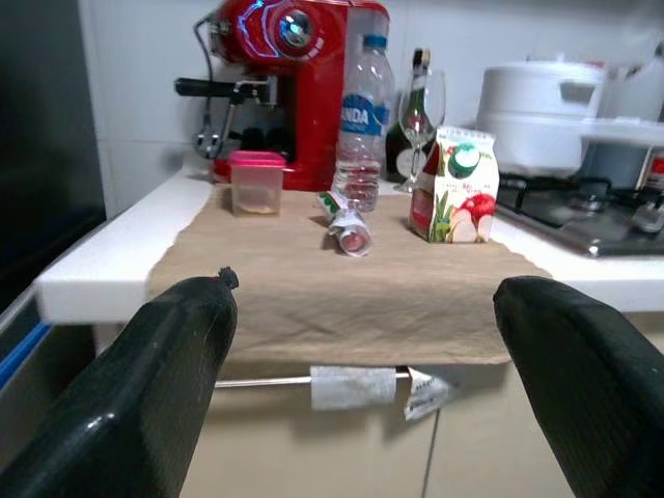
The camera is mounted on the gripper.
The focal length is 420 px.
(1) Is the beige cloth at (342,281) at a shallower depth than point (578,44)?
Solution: yes
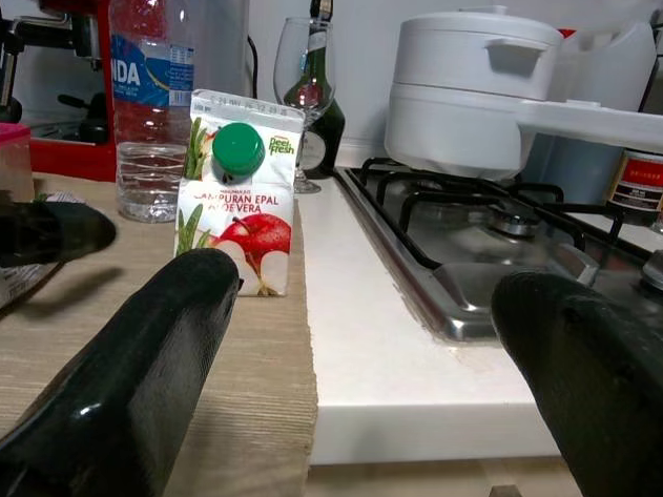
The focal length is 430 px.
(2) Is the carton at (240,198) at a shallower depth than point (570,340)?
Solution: no
